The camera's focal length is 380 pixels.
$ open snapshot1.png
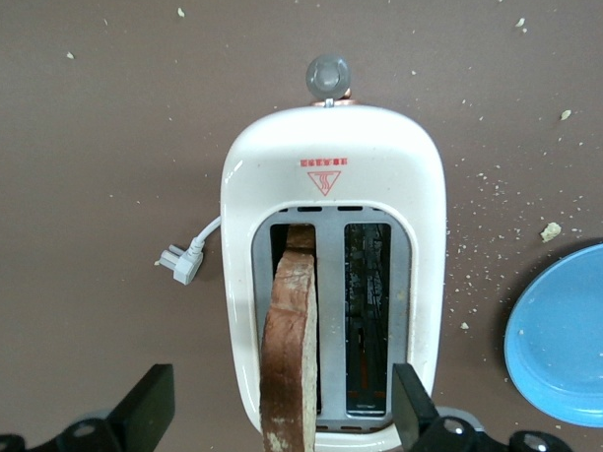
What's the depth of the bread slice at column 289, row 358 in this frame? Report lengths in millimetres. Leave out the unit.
158
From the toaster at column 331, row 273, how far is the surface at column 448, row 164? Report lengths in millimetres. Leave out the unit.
192
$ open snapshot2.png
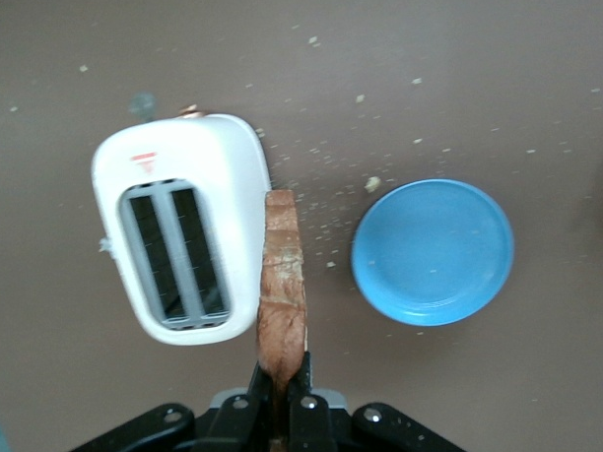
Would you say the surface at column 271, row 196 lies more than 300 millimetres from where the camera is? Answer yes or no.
No.
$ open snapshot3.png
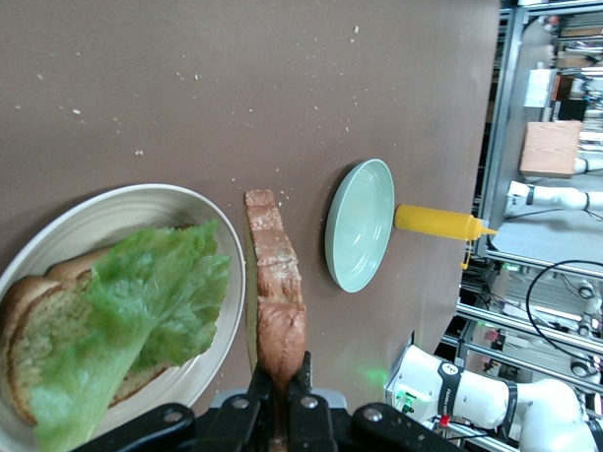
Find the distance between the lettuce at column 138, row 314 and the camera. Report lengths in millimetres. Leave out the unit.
262
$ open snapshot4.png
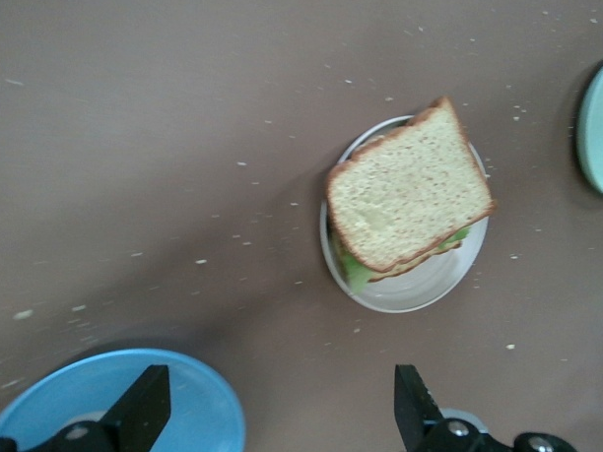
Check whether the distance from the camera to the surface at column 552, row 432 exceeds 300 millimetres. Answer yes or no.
Yes.
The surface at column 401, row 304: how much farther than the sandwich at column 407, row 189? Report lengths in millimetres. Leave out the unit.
78
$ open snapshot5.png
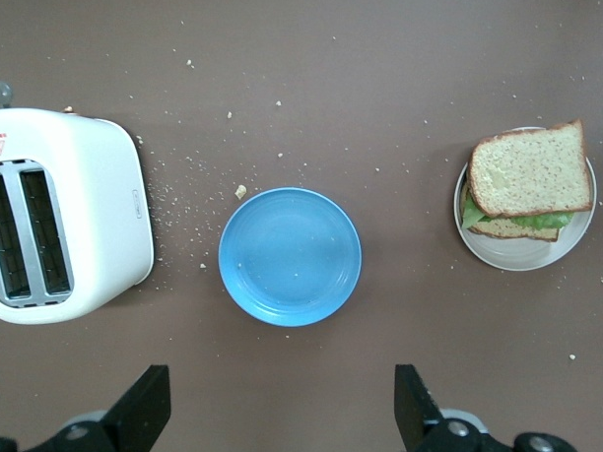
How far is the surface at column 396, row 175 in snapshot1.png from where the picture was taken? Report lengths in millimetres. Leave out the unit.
195
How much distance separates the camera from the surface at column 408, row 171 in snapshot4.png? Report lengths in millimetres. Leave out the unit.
329
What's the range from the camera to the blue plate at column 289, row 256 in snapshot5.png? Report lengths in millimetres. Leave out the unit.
547
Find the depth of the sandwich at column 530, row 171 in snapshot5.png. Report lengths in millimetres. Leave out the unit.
472
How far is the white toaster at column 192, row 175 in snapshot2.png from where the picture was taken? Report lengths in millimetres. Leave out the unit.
334
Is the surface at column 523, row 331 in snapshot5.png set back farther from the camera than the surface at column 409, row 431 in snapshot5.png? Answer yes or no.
Yes.
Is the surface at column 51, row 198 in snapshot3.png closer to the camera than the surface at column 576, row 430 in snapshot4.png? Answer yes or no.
Yes.
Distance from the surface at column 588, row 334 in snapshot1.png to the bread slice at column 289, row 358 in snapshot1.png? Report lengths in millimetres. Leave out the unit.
360
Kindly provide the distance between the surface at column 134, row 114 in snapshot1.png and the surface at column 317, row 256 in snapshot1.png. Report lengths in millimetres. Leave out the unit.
254
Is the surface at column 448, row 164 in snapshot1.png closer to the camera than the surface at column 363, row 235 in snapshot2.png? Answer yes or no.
Yes.
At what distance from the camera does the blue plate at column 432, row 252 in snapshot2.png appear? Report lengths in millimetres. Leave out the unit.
495
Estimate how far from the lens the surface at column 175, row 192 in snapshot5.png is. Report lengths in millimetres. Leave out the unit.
538
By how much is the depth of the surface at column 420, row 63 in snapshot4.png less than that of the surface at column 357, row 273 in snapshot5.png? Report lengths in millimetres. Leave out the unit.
147
